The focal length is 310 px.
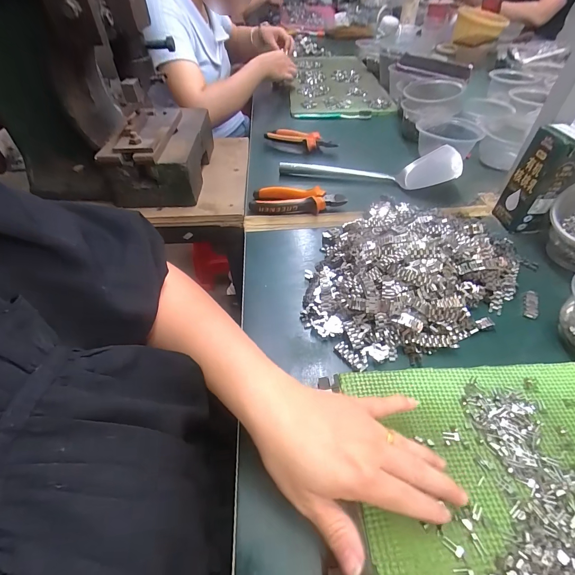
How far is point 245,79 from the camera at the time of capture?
33.88 inches

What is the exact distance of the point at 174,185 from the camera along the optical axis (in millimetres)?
520

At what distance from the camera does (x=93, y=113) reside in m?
0.550

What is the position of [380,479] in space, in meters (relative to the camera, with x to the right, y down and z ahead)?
(0.062, 0.128, 0.210)

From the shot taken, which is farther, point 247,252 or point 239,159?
point 239,159

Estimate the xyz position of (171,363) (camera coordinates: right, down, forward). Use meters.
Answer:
(-0.088, 0.058, 0.239)

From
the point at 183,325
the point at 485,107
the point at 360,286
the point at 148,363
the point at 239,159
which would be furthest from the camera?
the point at 485,107

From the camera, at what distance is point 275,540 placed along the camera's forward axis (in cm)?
23.2

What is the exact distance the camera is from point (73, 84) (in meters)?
0.505

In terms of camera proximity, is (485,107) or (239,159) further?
(485,107)

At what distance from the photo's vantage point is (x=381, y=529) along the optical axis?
22.8 centimetres

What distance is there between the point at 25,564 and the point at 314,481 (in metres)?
0.149

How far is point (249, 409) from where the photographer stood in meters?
0.226

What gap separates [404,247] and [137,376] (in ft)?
1.048

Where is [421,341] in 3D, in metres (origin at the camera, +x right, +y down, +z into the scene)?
(0.141, 0.057, 0.331)

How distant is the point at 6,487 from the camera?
13.3cm

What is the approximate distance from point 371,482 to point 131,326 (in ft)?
0.662

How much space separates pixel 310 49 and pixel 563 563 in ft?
5.136

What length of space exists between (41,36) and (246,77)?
1.781 ft

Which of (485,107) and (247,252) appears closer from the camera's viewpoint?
(247,252)

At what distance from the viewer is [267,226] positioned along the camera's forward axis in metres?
0.490

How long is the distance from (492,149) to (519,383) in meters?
0.523

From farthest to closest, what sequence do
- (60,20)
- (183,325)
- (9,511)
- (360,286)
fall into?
(60,20) > (360,286) > (183,325) > (9,511)
